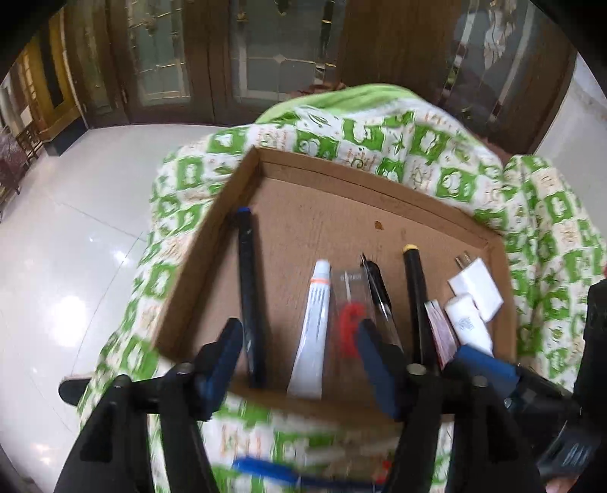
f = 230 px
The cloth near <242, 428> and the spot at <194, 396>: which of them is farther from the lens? Looks like the cloth near <242, 428>.
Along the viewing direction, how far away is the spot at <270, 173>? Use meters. The camera is 0.234 meters from the spot at <270, 173>.
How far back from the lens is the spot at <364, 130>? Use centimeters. It's roughly 21.5 centimeters from the lens.
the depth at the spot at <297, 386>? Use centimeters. The spot at <297, 386> sits about 15.0 centimeters away.
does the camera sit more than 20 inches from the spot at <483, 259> No.
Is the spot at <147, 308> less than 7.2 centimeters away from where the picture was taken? No.
